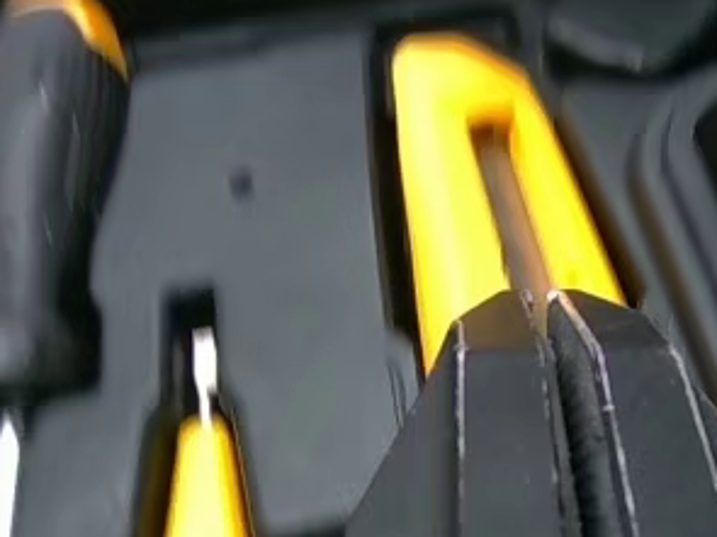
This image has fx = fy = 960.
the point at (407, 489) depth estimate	66 mm
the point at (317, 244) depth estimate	142 mm
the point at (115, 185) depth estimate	161 mm
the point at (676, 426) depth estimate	67 mm
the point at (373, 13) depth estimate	188 mm
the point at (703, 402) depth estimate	72 mm
